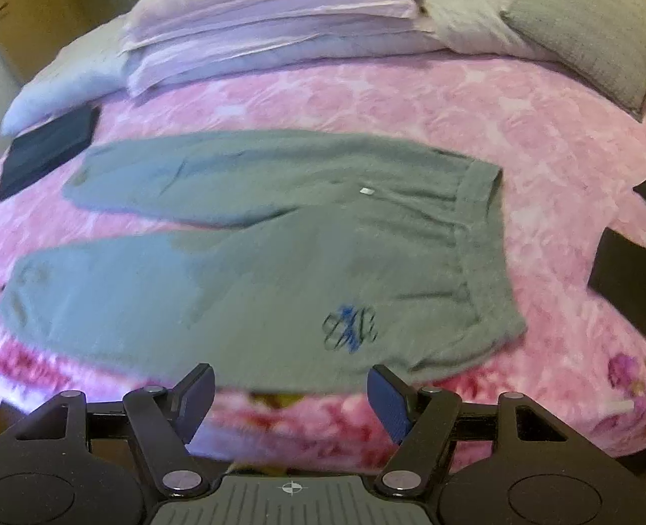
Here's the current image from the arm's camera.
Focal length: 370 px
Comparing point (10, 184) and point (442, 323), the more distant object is point (10, 184).
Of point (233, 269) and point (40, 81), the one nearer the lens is point (233, 269).
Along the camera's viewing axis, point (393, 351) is 16 inches out.
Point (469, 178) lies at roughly 21 inches from the camera.
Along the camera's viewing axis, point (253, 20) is 30 inches out.
